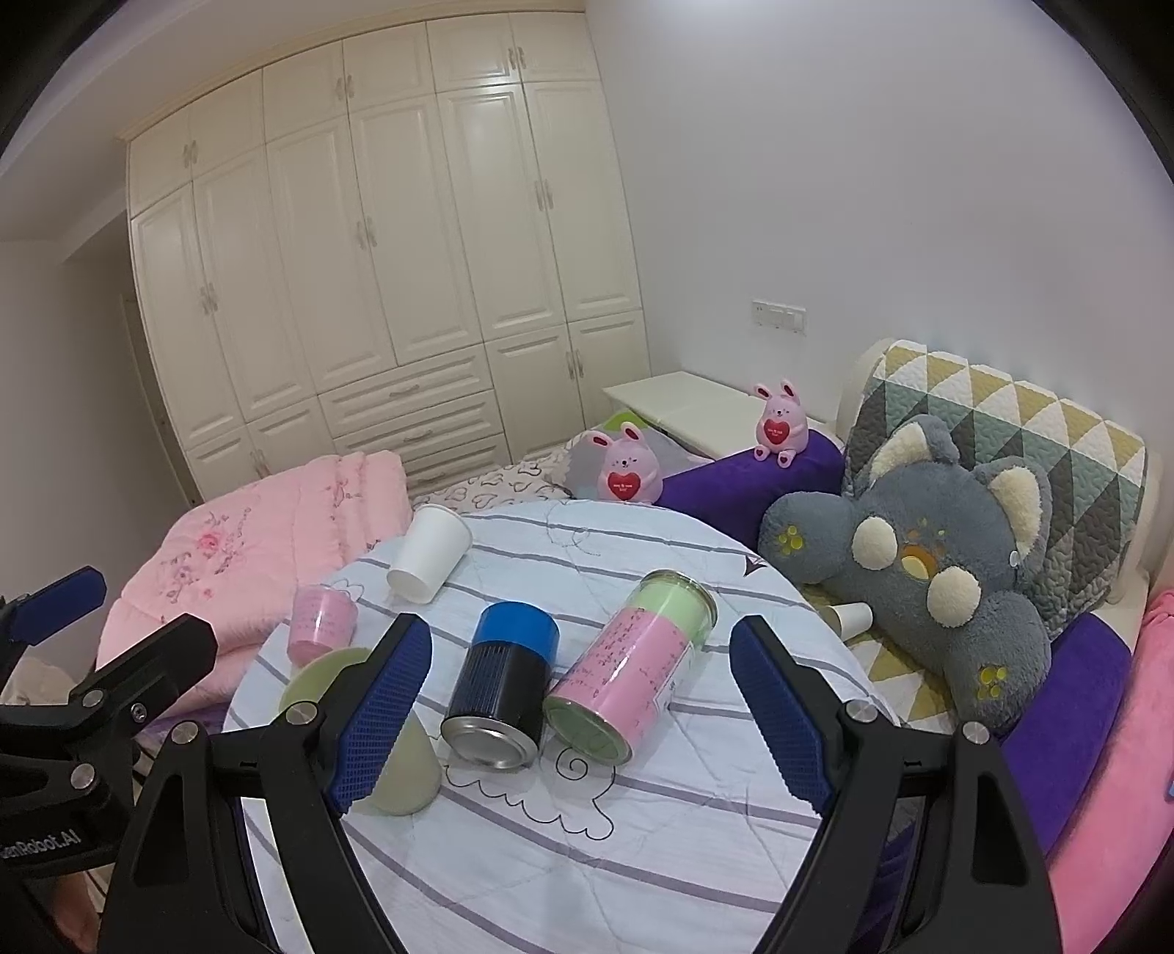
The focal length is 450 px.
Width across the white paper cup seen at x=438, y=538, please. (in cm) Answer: 5.9 centimeters
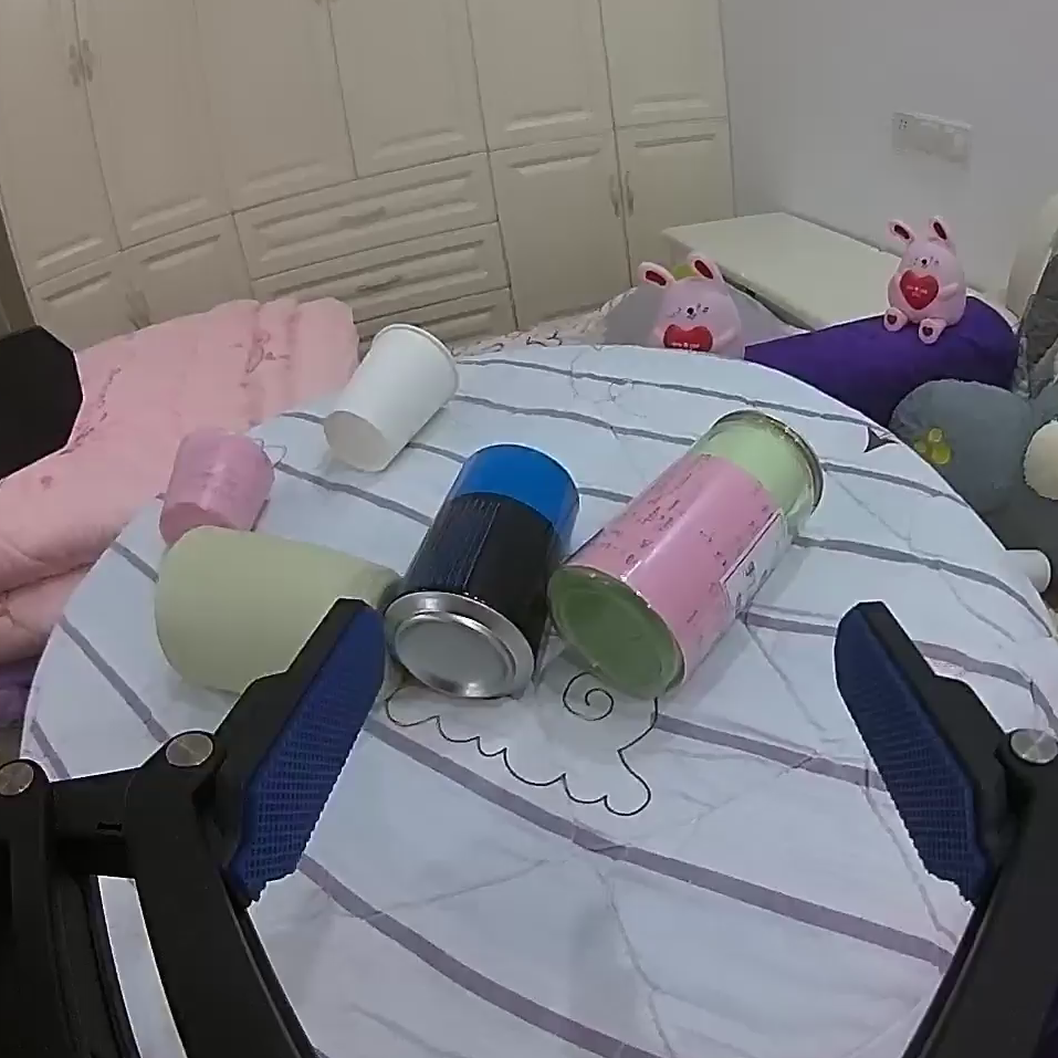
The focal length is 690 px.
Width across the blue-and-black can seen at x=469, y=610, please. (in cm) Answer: 5.4 centimeters
